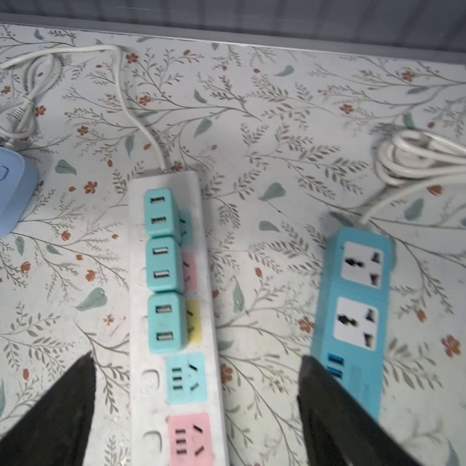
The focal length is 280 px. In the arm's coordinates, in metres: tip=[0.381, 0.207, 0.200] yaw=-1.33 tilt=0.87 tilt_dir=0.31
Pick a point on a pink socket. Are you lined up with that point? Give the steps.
Pink socket: pixel (188, 436)
Spot straight below the gripper: (210, 350)
Error right in the image ≈ -0.019 m
Error up in the image ≈ -0.058 m
Image right, in the arm's axes = (cos(yaw), sin(yaw)) = (cos(-1.33), sin(-1.33)) = (0.238, -0.971)
Image up, in the arm's axes = (-sin(yaw), cos(yaw)) = (0.971, 0.238)
Move = error right × image right + error up × image up = -0.019 × (0.238, -0.971) + (-0.058) × (0.971, 0.238) = (-0.061, 0.005) m
Goal = tip + move = (0.381, 0.207) + (-0.061, 0.005) = (0.320, 0.212) m
Distance to move = √((-0.061)² + 0.005²) = 0.061 m
Lined up (within 0.02 m)? 0.061 ≥ 0.02, so no
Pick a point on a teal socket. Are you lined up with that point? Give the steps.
Teal socket: pixel (185, 378)
Spot straight below the gripper: (210, 350)
Error right in the image ≈ -0.021 m
Error up in the image ≈ -0.019 m
Image right, in the arm's axes = (cos(yaw), sin(yaw)) = (cos(-1.33), sin(-1.33)) = (0.238, -0.971)
Image up, in the arm's axes = (-sin(yaw), cos(yaw)) = (0.971, 0.238)
Move = error right × image right + error up × image up = -0.021 × (0.238, -0.971) + (-0.019) × (0.971, 0.238) = (-0.023, 0.016) m
Goal = tip + move = (0.381, 0.207) + (-0.023, 0.016) = (0.358, 0.223) m
Distance to move = √((-0.023)² + 0.016²) = 0.028 m
Lined up (within 0.02 m)? 0.028 ≥ 0.02, so no
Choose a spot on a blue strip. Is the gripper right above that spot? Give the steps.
Blue strip: pixel (356, 297)
Spot straight below the gripper: (210, 350)
Error right in the image ≈ 0.131 m
Error up in the image ≈ 0.040 m
Image right, in the arm's axes = (cos(yaw), sin(yaw)) = (cos(-1.33), sin(-1.33)) = (0.238, -0.971)
Image up, in the arm's axes = (-sin(yaw), cos(yaw)) = (0.971, 0.238)
Move = error right × image right + error up × image up = 0.131 × (0.238, -0.971) + 0.040 × (0.971, 0.238) = (0.070, -0.118) m
Goal = tip + move = (0.381, 0.207) + (0.070, -0.118) = (0.451, 0.089) m
Distance to move = √(0.070² + (-0.118)²) = 0.137 m
Lined up (within 0.02 m)? 0.137 ≥ 0.02, so no
